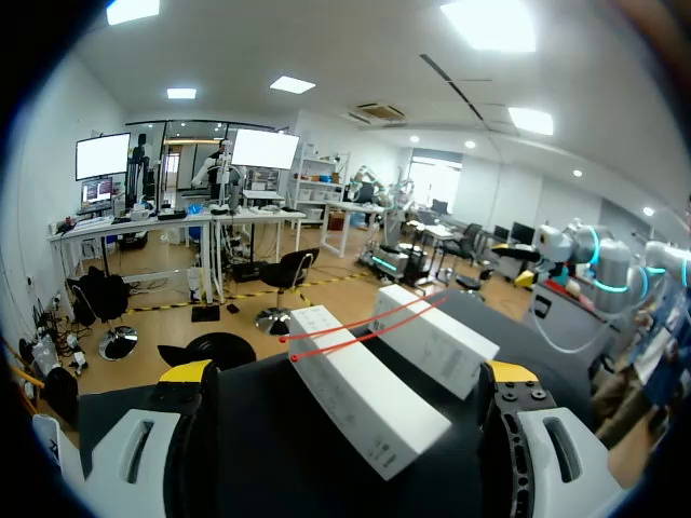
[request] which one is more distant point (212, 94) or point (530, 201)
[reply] Point (530, 201)
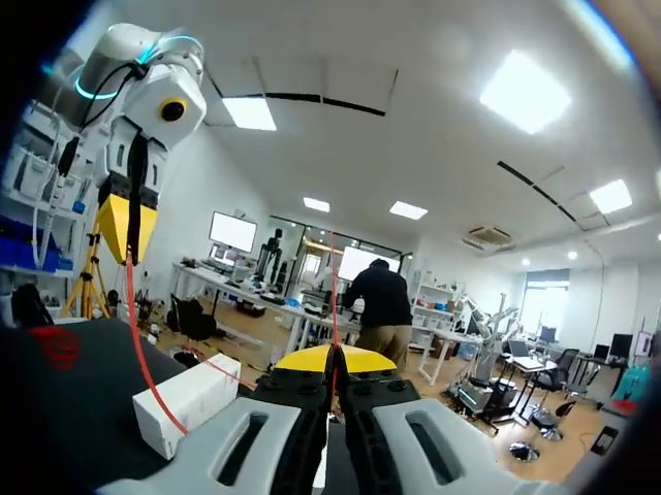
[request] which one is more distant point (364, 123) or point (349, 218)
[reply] Point (349, 218)
